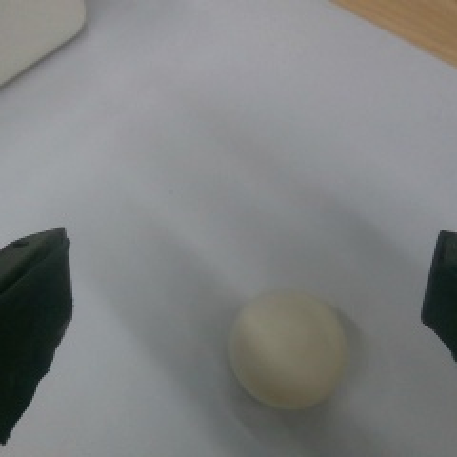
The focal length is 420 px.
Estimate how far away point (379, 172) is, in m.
0.194
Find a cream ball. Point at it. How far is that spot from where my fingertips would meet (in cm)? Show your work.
Where the fingertips would meet: pixel (237, 252), depth ≈ 11.2 cm
Cream ball: pixel (288, 349), depth ≈ 16.0 cm
Ahead = object depth - fingertip depth = 16.0 - 11.2 = 4.8 cm
Right of the fingertips ≈ 2.3 cm
Down from the fingertips ≈ 4.1 cm
Total distance = sqrt(ahead^2 + right^2 + down^2) = sqrt(4.8^2 + 2.3^2 + 4.1^2) = 6.7 cm
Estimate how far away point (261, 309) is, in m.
0.169
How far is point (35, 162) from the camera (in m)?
0.210
